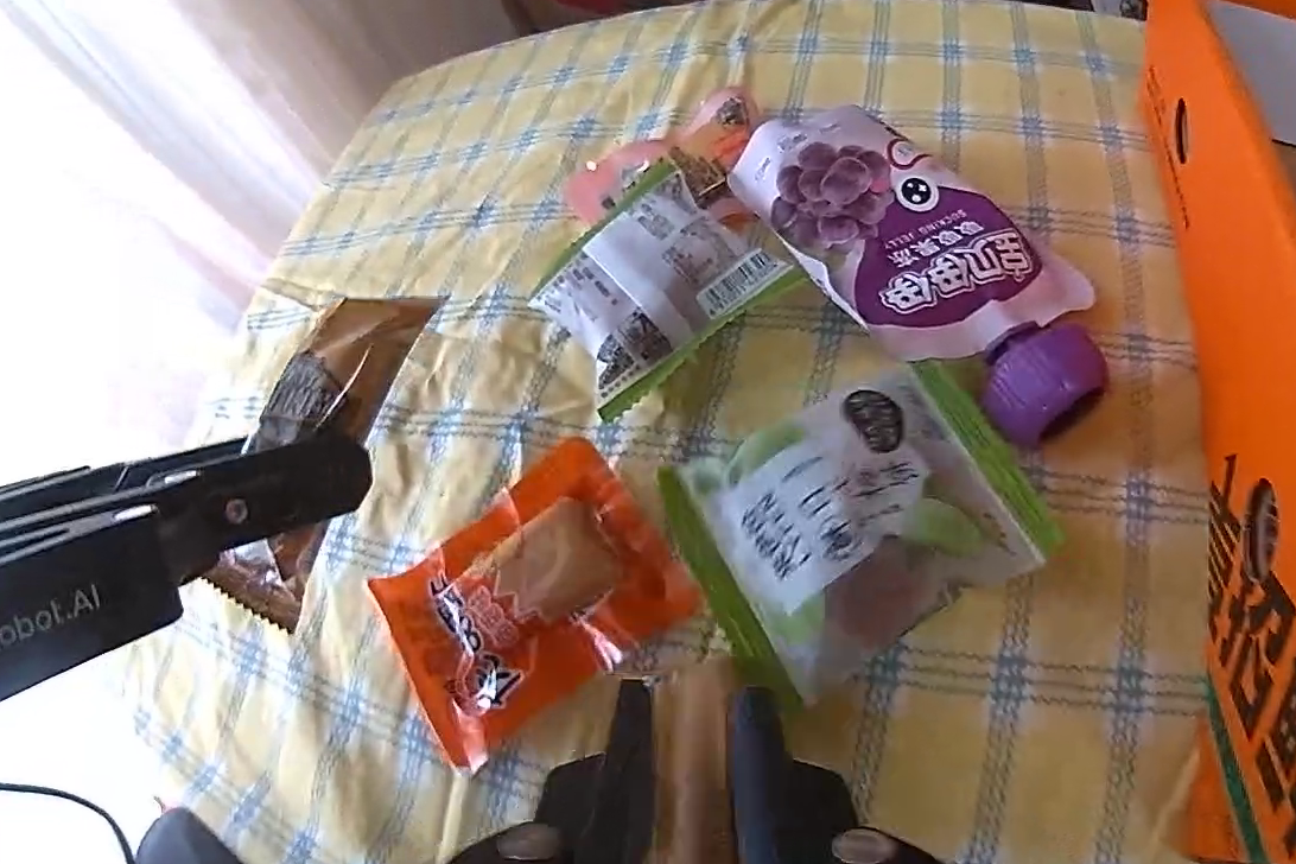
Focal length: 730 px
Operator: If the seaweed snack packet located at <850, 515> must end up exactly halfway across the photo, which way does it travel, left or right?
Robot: left
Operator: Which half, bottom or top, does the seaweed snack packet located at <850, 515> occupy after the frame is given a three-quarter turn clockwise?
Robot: top
